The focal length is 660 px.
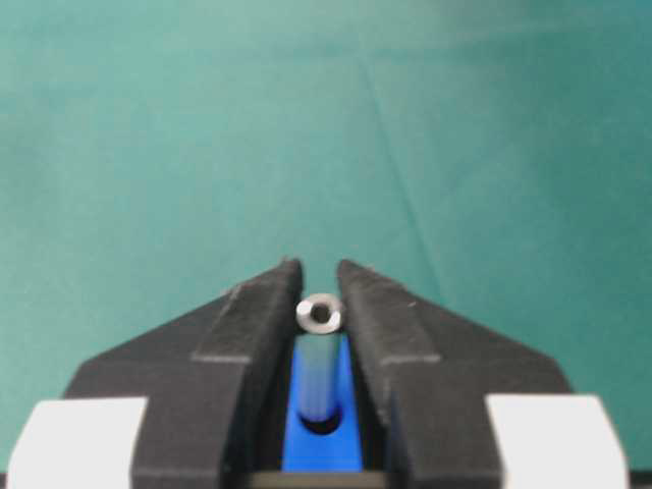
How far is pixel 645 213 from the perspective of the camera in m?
0.293

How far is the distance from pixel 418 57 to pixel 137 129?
142 millimetres

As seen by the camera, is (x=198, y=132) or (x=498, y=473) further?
(x=198, y=132)

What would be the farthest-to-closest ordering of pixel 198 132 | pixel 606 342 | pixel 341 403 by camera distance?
1. pixel 198 132
2. pixel 606 342
3. pixel 341 403

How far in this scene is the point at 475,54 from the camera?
33.5cm

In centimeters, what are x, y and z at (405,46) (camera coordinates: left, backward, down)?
(-4.3, -33.5, -10.5)

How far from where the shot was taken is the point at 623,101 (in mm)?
326

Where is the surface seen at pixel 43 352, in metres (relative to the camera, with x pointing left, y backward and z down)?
(0.103, -0.244, 0.037)

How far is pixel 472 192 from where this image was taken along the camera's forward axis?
0.961 feet

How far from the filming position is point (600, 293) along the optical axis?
0.272m

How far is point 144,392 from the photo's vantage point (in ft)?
0.256

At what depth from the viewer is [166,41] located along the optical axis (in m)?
0.327

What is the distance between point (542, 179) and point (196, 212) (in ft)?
0.507

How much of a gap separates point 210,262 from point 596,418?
0.684 feet

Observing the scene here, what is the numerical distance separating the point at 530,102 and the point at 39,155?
22.9 centimetres

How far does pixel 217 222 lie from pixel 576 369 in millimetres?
154

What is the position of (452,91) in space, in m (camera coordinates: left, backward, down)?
(-0.064, -0.322, -0.079)

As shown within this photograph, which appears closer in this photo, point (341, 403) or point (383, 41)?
point (341, 403)

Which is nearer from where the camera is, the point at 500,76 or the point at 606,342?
the point at 606,342

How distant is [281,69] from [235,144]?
0.051 metres

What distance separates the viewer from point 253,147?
0.297 meters

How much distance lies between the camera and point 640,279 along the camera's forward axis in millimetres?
276

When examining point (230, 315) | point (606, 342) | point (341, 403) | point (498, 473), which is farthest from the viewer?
point (606, 342)
